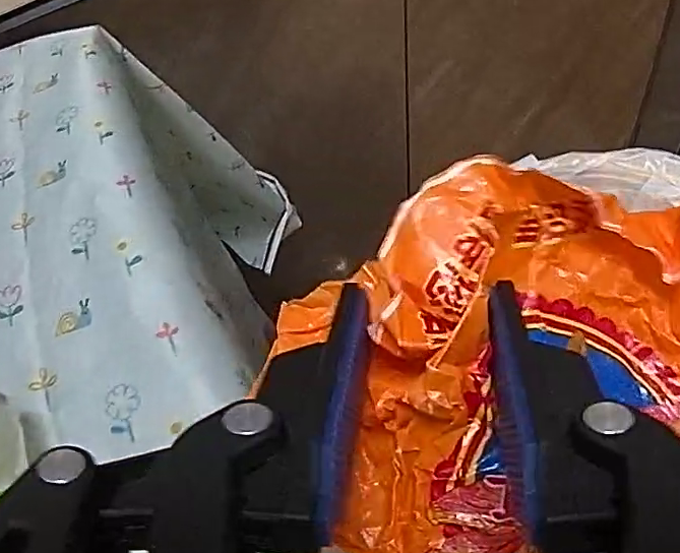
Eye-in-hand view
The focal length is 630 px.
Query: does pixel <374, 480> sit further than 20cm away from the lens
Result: no
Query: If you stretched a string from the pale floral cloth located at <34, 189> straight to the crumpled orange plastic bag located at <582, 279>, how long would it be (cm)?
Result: around 29.8cm
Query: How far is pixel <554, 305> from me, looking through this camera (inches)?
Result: around 4.7in
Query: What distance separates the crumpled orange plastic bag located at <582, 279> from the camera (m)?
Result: around 0.125m
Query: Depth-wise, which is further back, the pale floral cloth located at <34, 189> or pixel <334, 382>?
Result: the pale floral cloth located at <34, 189>
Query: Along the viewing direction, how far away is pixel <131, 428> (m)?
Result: around 0.237m
